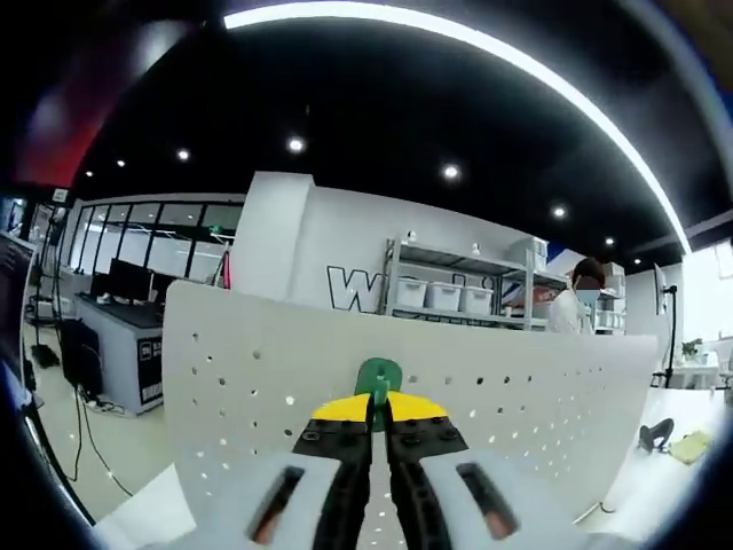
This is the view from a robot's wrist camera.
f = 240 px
In this picture, how far from the camera is point column 525, row 323? Answer in metres. Digits only.

2.12

Which one's nearer, point column 546, row 279 or point column 209, row 437?

point column 209, row 437

Which of point column 470, row 164 or point column 514, row 332 is the shorter distance from the camera?

point column 514, row 332

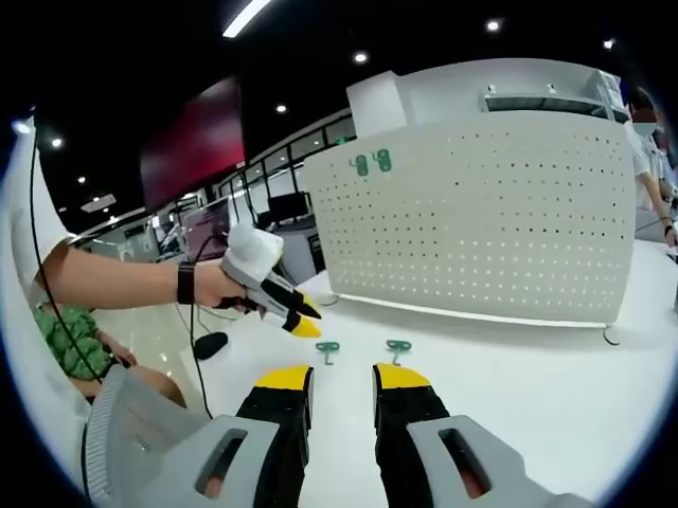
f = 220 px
In this picture, how far from the camera is point column 512, row 155? Answer in metres. Digits only.

0.24

Which one's nearer, point column 447, row 210 or point column 260, row 237?

point column 260, row 237

Which of point column 529, row 248 or point column 273, row 366 is the shorter distance from the camera?

point column 529, row 248

